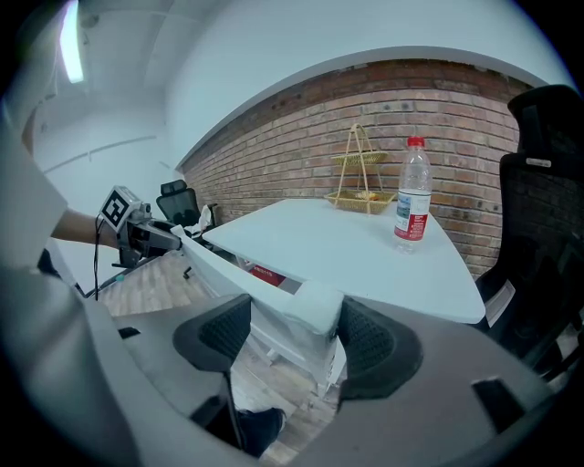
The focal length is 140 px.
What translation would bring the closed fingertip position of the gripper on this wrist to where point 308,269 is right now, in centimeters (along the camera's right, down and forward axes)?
(3.7, 2.3, 15.1)

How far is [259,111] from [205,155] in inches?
38.75

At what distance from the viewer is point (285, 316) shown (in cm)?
8.3

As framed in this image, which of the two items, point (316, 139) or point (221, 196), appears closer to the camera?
point (316, 139)

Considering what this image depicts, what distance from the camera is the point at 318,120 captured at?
623mm

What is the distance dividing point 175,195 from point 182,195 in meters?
0.081

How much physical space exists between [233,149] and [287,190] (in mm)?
675

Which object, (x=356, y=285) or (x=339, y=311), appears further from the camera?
(x=356, y=285)

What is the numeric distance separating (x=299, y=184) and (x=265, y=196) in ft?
1.098

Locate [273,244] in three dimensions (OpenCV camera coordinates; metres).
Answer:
(-0.053, 0.041, 0.365)

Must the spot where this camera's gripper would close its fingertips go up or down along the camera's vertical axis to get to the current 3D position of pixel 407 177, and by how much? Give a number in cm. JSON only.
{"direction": "up", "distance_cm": 14.9}

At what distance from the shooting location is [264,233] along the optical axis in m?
0.445

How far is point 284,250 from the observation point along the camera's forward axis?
33.3 centimetres

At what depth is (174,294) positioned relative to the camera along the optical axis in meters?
1.135

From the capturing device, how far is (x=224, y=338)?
0.062m

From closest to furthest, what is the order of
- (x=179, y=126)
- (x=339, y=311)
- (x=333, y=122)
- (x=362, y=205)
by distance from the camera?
1. (x=339, y=311)
2. (x=362, y=205)
3. (x=333, y=122)
4. (x=179, y=126)

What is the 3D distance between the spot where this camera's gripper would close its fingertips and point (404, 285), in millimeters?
199

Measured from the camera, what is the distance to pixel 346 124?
0.559 meters

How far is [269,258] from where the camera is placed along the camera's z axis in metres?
0.309

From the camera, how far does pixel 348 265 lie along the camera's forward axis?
24.7cm

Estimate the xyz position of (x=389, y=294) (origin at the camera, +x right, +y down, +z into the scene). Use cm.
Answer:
(14.3, 9.7, 17.2)

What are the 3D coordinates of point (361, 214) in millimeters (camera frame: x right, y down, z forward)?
(249, -53, 474)

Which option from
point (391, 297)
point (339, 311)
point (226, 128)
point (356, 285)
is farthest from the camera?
point (226, 128)

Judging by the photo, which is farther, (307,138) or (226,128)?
(226,128)

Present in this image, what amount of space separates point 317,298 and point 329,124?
2.612 feet

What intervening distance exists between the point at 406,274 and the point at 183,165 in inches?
114.47

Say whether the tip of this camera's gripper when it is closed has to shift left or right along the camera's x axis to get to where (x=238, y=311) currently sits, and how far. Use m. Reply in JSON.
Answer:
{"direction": "left", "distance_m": 0.028}
